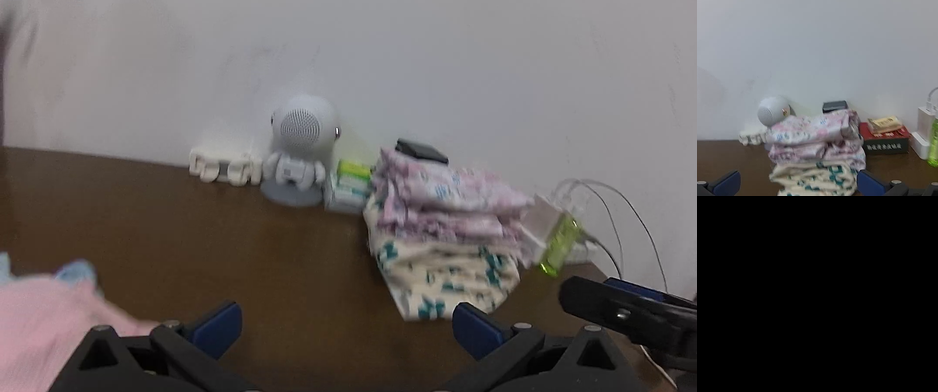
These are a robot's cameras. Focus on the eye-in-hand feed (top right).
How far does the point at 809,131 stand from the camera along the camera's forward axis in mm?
255

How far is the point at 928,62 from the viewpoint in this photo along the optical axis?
0.368 meters

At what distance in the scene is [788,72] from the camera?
18.57 inches

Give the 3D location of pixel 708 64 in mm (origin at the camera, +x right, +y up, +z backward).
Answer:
(-367, 130, -539)

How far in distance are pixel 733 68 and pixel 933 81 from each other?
550mm

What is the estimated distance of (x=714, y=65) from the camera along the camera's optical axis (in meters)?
0.532

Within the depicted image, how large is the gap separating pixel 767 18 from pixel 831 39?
0.603 feet

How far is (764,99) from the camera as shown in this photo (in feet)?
1.477

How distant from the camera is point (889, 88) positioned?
410 millimetres

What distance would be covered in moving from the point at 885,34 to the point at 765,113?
1.123 ft

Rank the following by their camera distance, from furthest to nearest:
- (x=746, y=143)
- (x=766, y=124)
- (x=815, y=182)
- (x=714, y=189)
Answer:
(x=746, y=143) → (x=766, y=124) → (x=815, y=182) → (x=714, y=189)

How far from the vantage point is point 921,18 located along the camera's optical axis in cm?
35.0

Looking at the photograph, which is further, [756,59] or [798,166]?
[756,59]

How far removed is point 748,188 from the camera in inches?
11.40

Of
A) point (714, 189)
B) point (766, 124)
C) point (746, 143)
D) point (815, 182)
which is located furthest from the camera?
point (746, 143)

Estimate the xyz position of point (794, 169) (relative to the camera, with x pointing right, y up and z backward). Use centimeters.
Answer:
(-3.4, -10.9, -26.3)

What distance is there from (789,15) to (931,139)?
0.423 metres

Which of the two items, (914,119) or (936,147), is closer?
(936,147)

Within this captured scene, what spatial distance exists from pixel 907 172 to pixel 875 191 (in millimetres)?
224

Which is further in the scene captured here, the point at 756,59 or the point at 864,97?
the point at 756,59

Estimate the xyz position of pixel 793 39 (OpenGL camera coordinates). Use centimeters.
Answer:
(-5.7, 15.0, -44.7)

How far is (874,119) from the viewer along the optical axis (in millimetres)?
423

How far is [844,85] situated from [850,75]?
0.031 metres
